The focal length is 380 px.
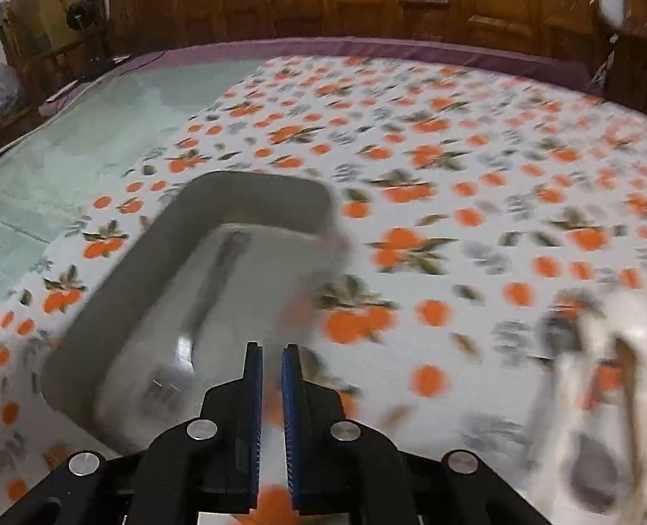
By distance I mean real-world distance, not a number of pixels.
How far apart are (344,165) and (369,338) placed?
0.194 meters

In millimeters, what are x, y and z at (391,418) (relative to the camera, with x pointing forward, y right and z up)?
(195, 40, -86)

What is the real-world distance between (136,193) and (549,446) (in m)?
0.434

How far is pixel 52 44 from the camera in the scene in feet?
4.039

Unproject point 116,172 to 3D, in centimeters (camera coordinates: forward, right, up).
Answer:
(42.8, -26.5, 11.9)

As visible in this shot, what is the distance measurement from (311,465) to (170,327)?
0.665 feet

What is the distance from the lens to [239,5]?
1201 mm

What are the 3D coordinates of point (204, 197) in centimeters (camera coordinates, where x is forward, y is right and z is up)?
(28.7, -9.3, 5.2)

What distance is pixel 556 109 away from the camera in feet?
1.439

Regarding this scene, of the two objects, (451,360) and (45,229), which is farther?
(45,229)

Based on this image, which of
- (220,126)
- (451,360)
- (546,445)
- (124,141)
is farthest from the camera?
(124,141)

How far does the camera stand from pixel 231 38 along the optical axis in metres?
1.290

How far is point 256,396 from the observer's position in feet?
0.300

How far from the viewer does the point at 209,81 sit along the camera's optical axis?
61.8cm

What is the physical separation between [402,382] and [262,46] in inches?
50.06

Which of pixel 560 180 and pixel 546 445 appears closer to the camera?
pixel 546 445

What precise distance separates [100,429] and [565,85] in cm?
116.0

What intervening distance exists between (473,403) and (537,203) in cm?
20.4

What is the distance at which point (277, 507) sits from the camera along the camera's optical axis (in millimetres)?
164

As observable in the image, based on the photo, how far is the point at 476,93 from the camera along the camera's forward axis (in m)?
0.472

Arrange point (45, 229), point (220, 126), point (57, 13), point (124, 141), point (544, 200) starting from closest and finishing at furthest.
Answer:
1. point (544, 200)
2. point (45, 229)
3. point (220, 126)
4. point (124, 141)
5. point (57, 13)

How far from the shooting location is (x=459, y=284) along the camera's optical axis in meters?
0.254

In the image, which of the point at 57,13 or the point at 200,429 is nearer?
the point at 200,429
